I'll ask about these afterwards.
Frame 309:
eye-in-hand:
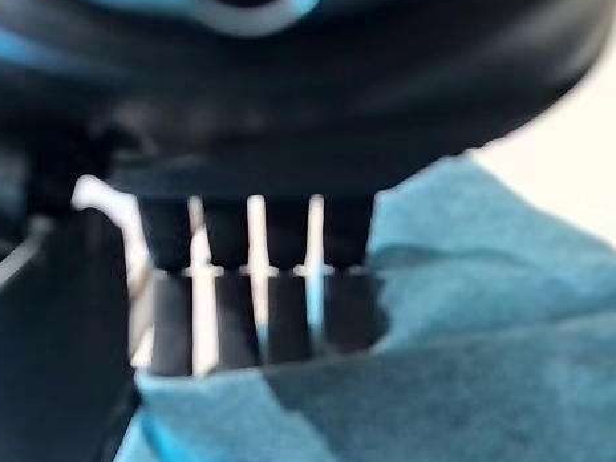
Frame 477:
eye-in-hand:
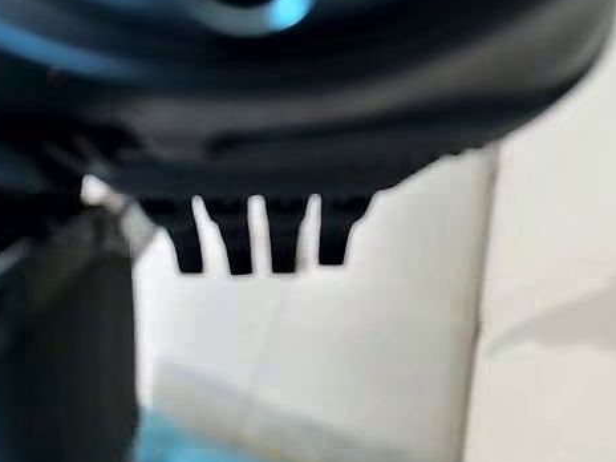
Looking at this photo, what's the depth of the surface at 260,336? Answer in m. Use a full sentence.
The range from the camera to the surface at 260,336 is 0.351 metres.
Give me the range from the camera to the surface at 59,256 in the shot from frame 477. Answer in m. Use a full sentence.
Measured from the camera, the surface at 59,256 in the shot from frame 477 is 0.070 metres away.
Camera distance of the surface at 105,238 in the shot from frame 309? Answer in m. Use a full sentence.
As far as I can tell, the surface at 105,238 in the shot from frame 309 is 0.077 metres from the camera.
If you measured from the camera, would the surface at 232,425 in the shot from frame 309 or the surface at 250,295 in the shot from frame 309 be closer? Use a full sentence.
Of the surface at 250,295 in the shot from frame 309 and the surface at 232,425 in the shot from frame 309, the one nearer the lens is the surface at 232,425 in the shot from frame 309.
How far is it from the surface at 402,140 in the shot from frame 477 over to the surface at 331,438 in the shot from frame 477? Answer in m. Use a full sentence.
The surface at 331,438 in the shot from frame 477 lies at a distance from the surface at 402,140 in the shot from frame 477 of about 0.294 metres.
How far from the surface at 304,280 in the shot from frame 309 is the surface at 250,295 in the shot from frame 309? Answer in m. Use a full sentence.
A straight line from the surface at 250,295 in the shot from frame 309 to the surface at 304,280 in the shot from frame 309 would be 0.020 metres long.
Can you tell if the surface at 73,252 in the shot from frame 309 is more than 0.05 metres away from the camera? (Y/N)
Y
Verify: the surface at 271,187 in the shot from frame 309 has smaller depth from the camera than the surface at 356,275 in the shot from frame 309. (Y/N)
Y
